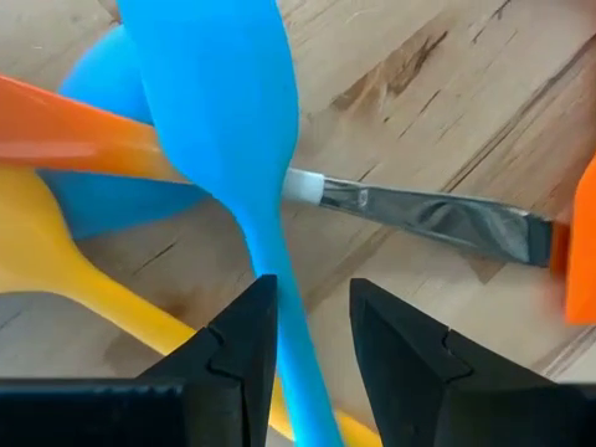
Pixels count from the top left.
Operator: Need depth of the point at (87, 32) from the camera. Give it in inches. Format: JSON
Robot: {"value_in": 4.7}
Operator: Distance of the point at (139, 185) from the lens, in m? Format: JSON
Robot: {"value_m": 0.111}
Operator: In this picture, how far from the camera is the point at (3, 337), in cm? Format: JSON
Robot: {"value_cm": 11.7}
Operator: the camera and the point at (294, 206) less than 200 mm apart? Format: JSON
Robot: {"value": true}
